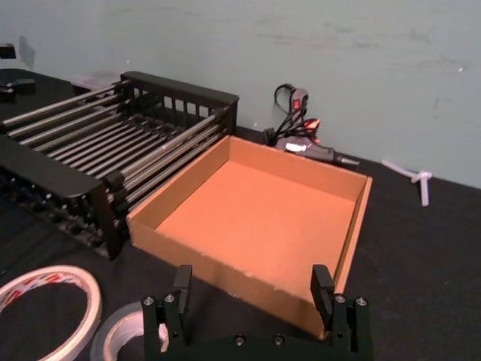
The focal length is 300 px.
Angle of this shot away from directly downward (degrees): 55
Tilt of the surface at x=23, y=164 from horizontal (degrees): 3
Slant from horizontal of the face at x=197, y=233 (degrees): 1
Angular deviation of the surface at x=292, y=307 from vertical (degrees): 0
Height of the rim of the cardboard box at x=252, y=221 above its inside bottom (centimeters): 3.7
